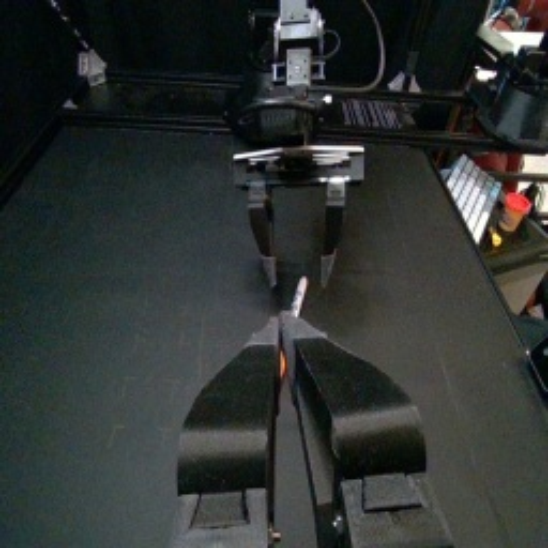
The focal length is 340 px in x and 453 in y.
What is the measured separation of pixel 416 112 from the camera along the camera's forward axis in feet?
2.856

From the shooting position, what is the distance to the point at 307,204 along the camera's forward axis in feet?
1.855

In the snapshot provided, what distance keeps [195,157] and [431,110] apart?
0.637 m

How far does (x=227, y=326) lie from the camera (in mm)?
415

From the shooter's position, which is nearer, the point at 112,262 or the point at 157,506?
the point at 157,506

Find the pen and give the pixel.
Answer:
(300,294)

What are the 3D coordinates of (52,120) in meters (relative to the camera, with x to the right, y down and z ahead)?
(-0.441, -0.235, 0.661)

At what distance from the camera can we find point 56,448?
322 mm

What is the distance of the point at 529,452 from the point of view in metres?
0.349

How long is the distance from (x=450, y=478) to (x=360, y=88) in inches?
29.34

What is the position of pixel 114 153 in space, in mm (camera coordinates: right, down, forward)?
(-295, -174, 617)

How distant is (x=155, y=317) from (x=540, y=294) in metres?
1.233

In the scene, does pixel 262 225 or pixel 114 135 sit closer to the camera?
pixel 262 225

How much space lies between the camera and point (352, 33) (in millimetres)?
869

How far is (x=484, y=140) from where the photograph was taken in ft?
2.434

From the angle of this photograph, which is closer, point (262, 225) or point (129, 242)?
point (262, 225)

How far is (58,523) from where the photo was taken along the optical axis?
0.287 m

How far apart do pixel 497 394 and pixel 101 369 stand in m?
0.453
